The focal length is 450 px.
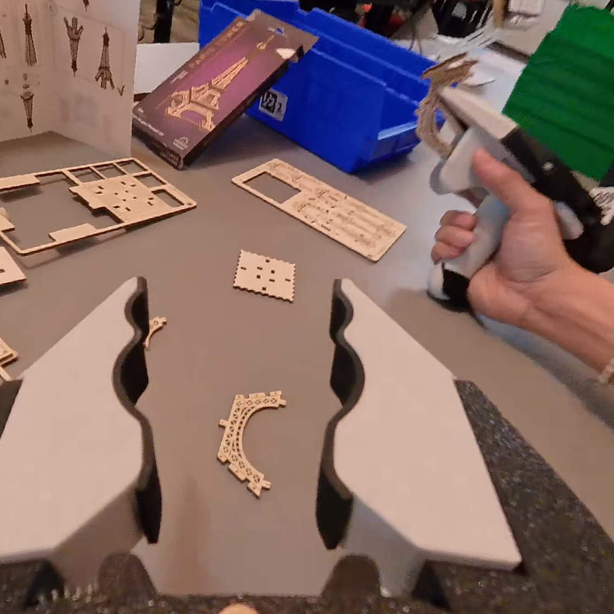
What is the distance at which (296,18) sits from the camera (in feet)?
2.30

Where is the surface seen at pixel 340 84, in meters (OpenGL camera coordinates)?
(0.028, 0.235, -0.501)

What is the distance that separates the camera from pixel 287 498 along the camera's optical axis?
224mm

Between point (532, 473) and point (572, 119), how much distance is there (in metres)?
0.91

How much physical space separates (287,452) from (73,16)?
1.245 feet

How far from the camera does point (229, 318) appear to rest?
1.002ft

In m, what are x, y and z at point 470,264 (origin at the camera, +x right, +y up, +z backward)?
(0.126, 0.032, -0.390)

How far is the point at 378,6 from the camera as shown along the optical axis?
12.512 feet

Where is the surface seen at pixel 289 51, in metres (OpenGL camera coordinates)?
(-0.025, 0.261, -0.478)

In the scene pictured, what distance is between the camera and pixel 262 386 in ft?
0.89

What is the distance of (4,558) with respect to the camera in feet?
0.18

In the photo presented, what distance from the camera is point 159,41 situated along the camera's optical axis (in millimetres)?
2337

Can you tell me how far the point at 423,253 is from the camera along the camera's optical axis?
0.46 metres

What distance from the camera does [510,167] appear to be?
0.37m
